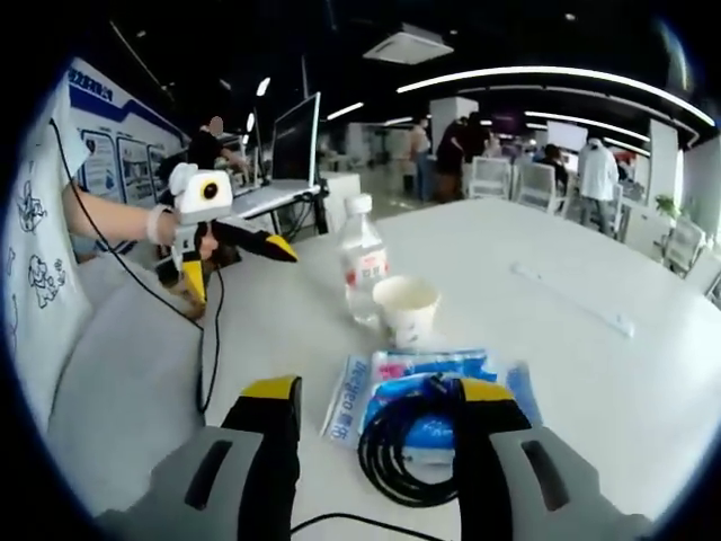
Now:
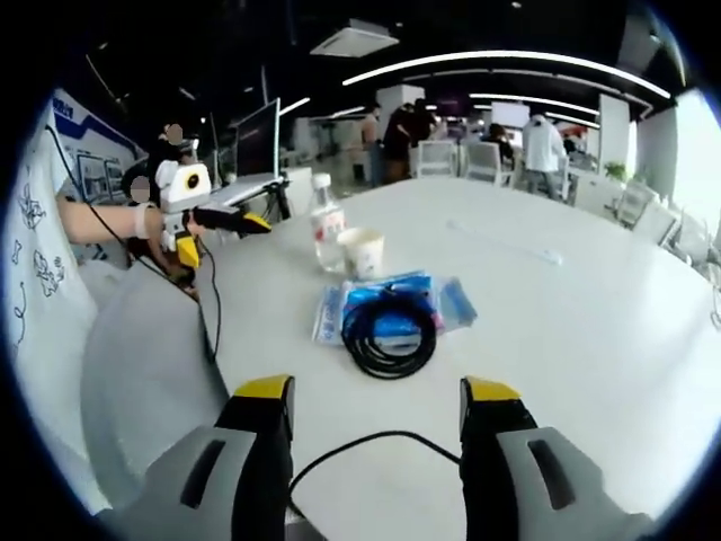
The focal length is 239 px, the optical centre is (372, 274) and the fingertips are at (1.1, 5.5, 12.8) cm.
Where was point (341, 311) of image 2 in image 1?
[364, 408]
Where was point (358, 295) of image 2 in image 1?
[392, 388]
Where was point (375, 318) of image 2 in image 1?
[410, 423]
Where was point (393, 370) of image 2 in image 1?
[419, 496]
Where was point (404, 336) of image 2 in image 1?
[444, 450]
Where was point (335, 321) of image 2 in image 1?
[354, 414]
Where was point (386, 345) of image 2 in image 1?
[418, 462]
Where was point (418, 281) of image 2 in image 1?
[475, 366]
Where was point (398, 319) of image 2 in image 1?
[440, 425]
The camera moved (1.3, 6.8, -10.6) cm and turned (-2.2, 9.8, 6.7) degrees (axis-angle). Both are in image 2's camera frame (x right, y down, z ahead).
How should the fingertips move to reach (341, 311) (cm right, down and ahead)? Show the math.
In image 1: (364, 408)
Lens distortion: too large to triangulate
Depth ≈ 30.1 cm
Right of the camera = (x - centre x) · depth / focal length = (341 - 372) · 30.1 / 239 = -3.9 cm
Down from the camera = (y - centre y) · depth / focal length = (311 - 274) · 30.1 / 239 = 4.7 cm
Offset = (right, down, depth) - fingertips = (-3.9, 4.7, 30.1) - (1.1, 5.5, 12.8) = (-5.0, -0.8, 17.3) cm
If I closed now, would that point be between the fingertips? no
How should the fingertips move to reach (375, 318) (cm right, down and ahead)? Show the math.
In image 1: (410, 423)
Lens distortion: too large to triangulate
Depth ≈ 29.8 cm
Right of the camera = (x - centre x) · depth / focal length = (375 - 372) · 29.8 / 239 = 0.4 cm
Down from the camera = (y - centre y) · depth / focal length = (318 - 274) · 29.8 / 239 = 5.5 cm
Offset = (right, down, depth) - fingertips = (0.4, 5.5, 29.8) - (1.1, 5.5, 12.8) = (-0.7, 0.0, 17.0) cm
If I closed now, would that point be between the fingertips? no
